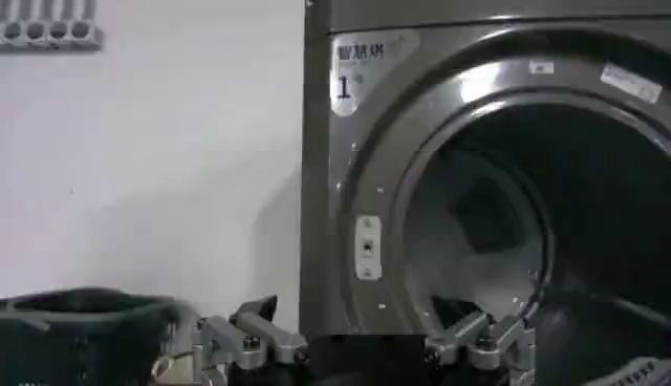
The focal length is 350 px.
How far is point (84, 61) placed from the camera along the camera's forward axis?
0.456 m

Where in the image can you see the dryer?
(346, 188)

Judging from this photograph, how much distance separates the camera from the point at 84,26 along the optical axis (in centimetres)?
46.0

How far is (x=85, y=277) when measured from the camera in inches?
16.21

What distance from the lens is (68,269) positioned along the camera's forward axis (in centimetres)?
41.4
